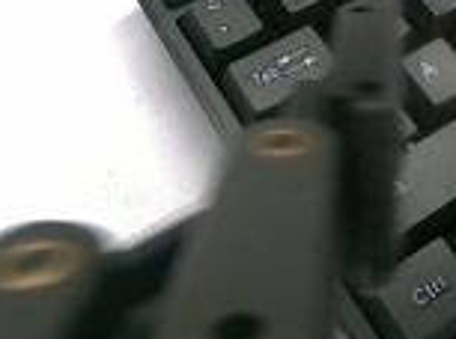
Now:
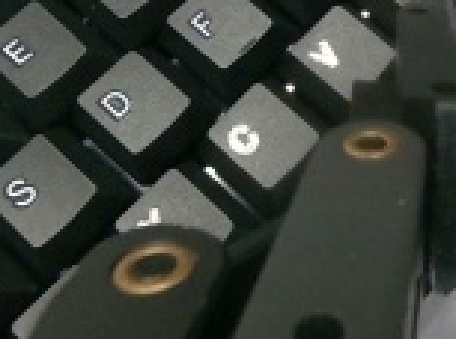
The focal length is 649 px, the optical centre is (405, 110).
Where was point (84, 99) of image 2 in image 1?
out of view
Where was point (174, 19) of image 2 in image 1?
out of view
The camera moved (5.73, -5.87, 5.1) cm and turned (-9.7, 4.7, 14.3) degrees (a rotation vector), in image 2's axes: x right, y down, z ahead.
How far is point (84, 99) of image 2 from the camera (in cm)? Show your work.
Same point in image 1: out of view, so can't triangulate
Depth by eye ~ 10.2 cm
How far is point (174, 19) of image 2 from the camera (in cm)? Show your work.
Same point in image 1: out of view, so can't triangulate
Depth by eye ~ 10.7 cm
